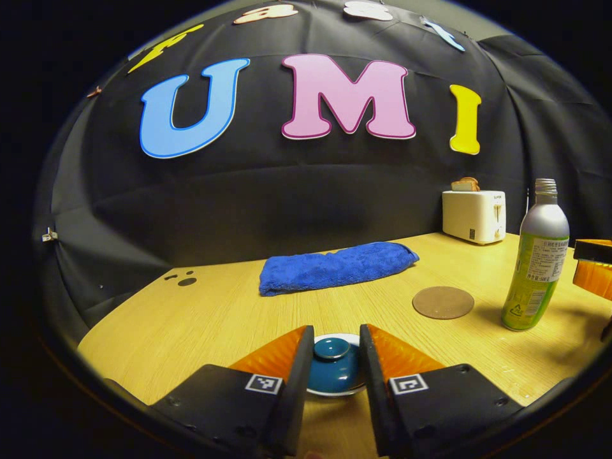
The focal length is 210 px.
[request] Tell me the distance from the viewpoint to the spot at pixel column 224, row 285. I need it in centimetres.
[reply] About 46 cm
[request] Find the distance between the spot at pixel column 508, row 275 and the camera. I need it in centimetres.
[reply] About 23 cm
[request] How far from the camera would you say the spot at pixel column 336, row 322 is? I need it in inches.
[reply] About 10 in
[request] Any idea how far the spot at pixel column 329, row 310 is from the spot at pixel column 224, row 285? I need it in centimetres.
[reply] About 29 cm
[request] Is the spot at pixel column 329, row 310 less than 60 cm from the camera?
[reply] Yes
